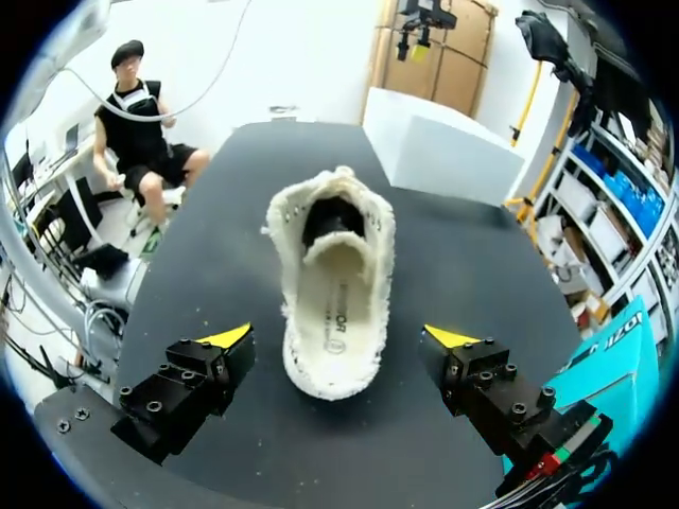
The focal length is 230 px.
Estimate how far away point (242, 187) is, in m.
0.335
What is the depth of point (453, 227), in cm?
33.4
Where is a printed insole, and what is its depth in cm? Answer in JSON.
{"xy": [337, 339], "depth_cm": 16.9}
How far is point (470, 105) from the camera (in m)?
1.136
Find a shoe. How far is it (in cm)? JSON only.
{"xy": [337, 366], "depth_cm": 15.2}
